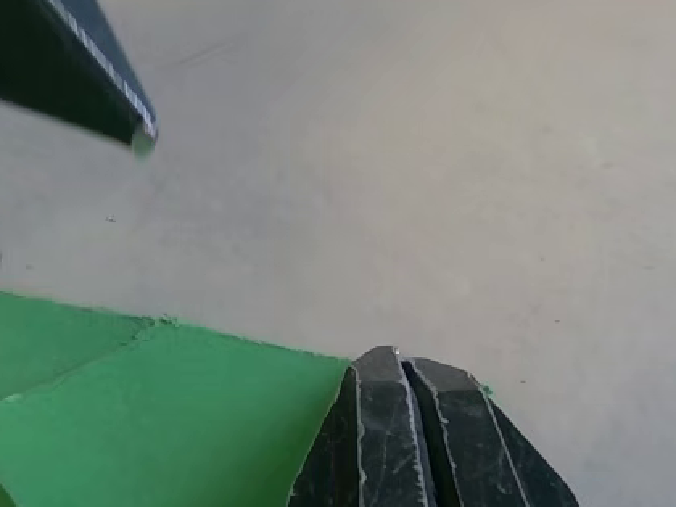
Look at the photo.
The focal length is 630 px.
Check which of the surface at [86, 361] and the surface at [577, 86] is farther from the camera. Answer: The surface at [577, 86]
Give me the depth of the surface at [227, 53]. A rough figure will do. Answer: 16 cm
how far apart the surface at [577, 86] and the surface at [55, 50]
A rough figure will do. Answer: 11 cm
Of the surface at [614, 451] and the surface at [288, 276], which sits deeper in the scene? Answer: The surface at [288, 276]
Estimate the distance between the camera and the surface at [55, 50]. A rough figure will do. Answer: 8 cm
